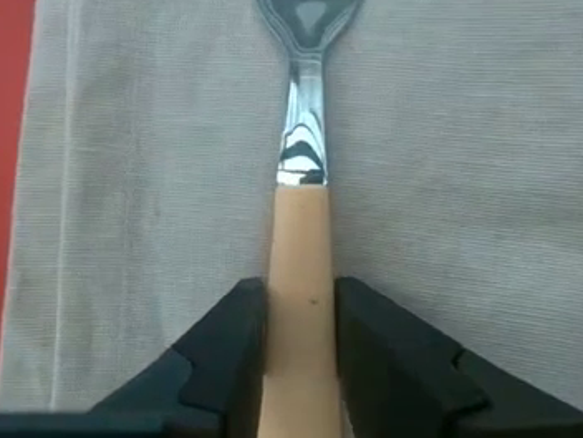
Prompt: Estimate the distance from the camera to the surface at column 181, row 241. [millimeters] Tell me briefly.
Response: Approximately 105 mm.

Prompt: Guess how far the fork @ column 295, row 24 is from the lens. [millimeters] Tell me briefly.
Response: Approximately 101 mm.

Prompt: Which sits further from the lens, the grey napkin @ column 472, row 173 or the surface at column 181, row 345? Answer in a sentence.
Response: The grey napkin @ column 472, row 173 is the more distant one.

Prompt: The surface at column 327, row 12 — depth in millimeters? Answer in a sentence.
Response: It's roughly 100 mm from the lens.

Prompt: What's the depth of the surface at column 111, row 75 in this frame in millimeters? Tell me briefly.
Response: Looks like 109 mm.

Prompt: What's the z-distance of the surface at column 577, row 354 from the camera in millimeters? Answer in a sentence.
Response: The depth is 91 mm.

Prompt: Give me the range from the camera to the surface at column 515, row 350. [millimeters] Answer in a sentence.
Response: That's 92 mm.

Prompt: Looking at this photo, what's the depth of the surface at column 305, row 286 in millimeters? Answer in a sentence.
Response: The depth is 96 mm.

